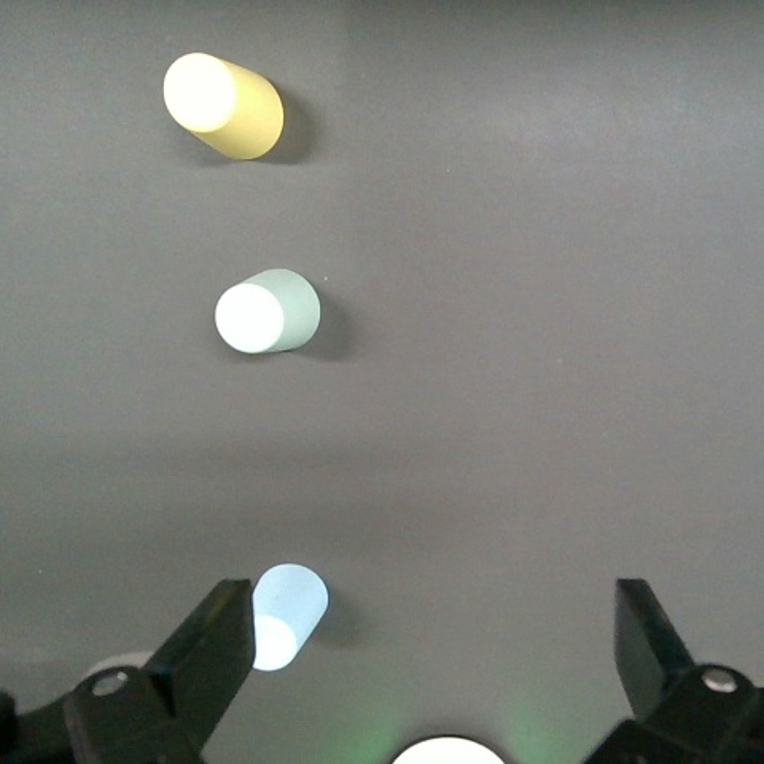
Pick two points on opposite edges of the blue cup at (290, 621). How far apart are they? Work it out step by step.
Actual span ~ 9.9 cm
Edges: (290, 564), (290, 662)
Apparent span = 662 - 564 = 98 px
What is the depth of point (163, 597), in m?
0.644
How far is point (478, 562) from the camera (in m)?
0.630
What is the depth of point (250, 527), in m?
0.626
